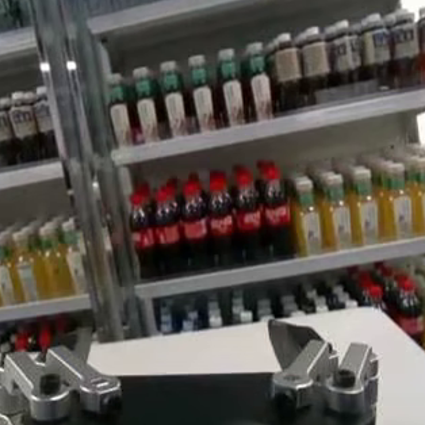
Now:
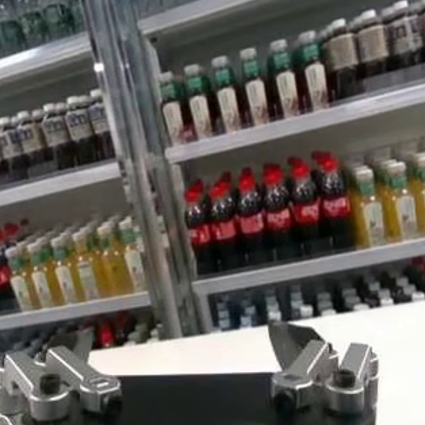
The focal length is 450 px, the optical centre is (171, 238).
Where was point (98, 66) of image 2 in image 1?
[43, 64]
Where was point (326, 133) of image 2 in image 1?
[269, 143]
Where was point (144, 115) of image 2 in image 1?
[90, 116]
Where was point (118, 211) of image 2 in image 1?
[62, 212]
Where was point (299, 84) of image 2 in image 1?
[245, 94]
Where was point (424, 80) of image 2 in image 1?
[361, 98]
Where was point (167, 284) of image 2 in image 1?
[109, 288]
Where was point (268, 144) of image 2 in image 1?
[213, 151]
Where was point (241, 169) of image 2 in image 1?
[188, 174]
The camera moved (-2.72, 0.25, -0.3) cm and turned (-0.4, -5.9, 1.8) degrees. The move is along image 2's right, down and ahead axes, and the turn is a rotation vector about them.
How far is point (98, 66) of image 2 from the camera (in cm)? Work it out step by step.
Same point in image 1: (43, 64)
Lens distortion: small
Without the rotation = (43, 64) rotated by (0.4, 5.9, -1.8) degrees = (86, 68)
Parallax in x = 86 - 98 = -12 px
Pixels from centre = 86 - 171 = -85 px
Depth = (focal length · move right - pixels from centre · move ahead) / parallax = (450 · (-2.72) - (-85) · (-0.3)) / (-12) = (-1224 - 25.5) / (-12) = -1249.5 / (-12) = 104.1 cm
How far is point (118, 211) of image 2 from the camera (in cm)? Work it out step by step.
Same point in image 1: (62, 212)
Lens distortion: small
Without the rotation = (62, 212) rotated by (0.4, 5.9, -1.8) degrees = (109, 212)
Parallax in x = 109 - 118 = -9 px, too small to triangulate
Depth ≈ 156.8 cm
